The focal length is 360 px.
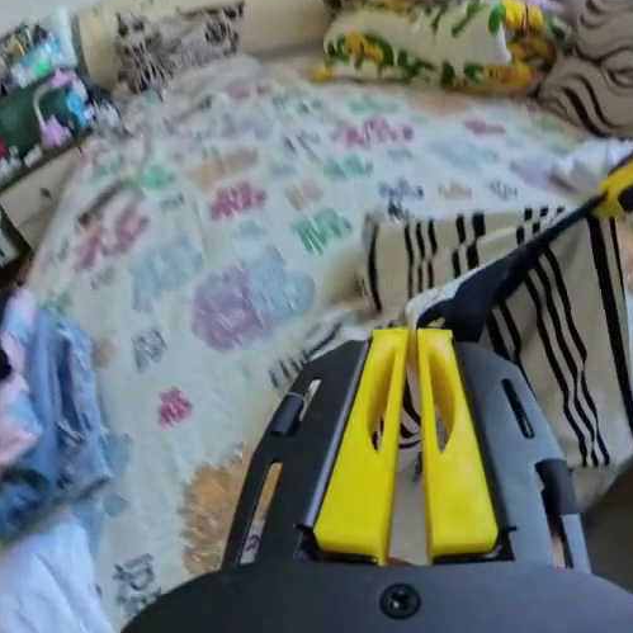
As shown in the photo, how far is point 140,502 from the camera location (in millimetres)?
445

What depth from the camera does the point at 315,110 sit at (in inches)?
46.70

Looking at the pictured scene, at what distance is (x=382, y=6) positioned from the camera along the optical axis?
1279 millimetres

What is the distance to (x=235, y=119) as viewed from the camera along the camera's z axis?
1.285 m

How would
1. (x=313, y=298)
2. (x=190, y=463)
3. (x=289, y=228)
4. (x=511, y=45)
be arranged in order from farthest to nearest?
(x=511, y=45), (x=289, y=228), (x=313, y=298), (x=190, y=463)

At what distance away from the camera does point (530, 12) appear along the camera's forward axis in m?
0.908

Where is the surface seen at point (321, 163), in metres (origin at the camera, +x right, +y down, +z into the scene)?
(0.000, -0.403, 0.904)

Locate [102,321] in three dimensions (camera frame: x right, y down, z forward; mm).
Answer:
(-447, 8, 686)

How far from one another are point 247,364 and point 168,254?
1.258ft

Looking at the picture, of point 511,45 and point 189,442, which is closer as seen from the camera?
point 189,442

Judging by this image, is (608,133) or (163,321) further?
(608,133)

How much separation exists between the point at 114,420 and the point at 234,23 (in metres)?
2.168

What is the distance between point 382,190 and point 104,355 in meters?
0.667

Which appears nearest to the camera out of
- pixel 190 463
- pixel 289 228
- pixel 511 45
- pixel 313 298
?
pixel 190 463

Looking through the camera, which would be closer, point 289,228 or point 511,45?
point 289,228

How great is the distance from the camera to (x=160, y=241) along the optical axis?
2.675ft

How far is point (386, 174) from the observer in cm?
81.8

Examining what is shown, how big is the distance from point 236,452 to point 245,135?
1052 mm

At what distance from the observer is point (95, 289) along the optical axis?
0.761 metres

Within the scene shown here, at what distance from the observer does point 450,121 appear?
3.334 feet

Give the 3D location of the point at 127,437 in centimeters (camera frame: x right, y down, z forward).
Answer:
(-30.4, 18.1, 51.4)

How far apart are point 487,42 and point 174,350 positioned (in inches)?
54.43

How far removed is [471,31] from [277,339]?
1309mm
